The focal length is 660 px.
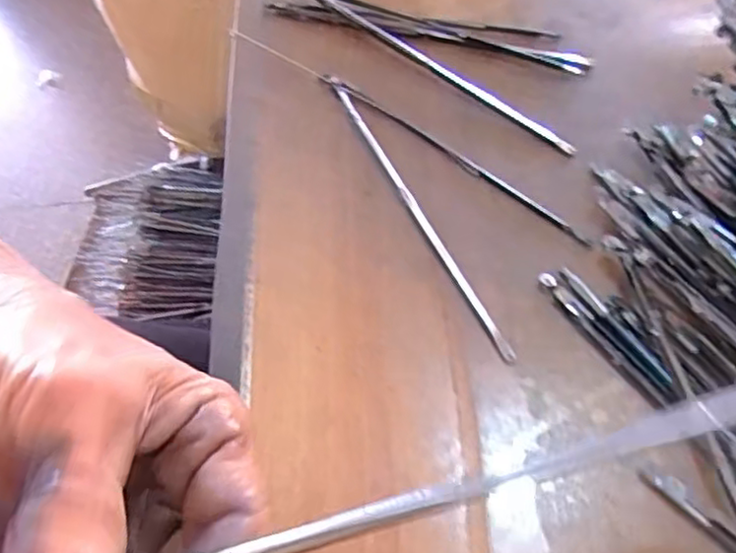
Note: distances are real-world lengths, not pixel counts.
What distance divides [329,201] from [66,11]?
1.445 metres

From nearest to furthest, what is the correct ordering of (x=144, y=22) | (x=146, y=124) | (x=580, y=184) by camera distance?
(x=580, y=184) → (x=144, y=22) → (x=146, y=124)

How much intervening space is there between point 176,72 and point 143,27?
67 mm

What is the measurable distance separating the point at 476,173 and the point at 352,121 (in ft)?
0.234

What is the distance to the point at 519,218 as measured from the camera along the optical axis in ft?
0.986

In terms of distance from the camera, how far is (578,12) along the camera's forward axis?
37.1cm

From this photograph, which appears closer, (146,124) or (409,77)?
(409,77)

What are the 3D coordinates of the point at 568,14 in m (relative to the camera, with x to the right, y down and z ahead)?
(0.115, -0.148, 0.370)

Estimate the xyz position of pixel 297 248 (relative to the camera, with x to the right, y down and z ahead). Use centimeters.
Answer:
(-3.1, -1.2, 30.4)

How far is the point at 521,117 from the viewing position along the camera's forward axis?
0.329 meters

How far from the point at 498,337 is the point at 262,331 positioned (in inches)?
3.88

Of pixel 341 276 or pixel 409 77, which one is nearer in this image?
pixel 341 276

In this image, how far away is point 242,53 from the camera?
0.379 metres

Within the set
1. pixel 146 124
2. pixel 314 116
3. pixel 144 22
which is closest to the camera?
pixel 314 116

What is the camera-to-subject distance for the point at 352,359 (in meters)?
0.272

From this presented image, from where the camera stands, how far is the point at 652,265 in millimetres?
262

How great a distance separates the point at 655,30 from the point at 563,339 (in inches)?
7.98

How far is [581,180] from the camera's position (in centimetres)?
30.7

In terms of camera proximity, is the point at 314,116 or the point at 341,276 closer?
the point at 341,276

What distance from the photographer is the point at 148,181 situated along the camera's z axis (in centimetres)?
98.0

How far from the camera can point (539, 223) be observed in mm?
298

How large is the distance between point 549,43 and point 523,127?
0.067 m

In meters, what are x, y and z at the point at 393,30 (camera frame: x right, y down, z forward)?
(0.016, -0.137, 0.370)
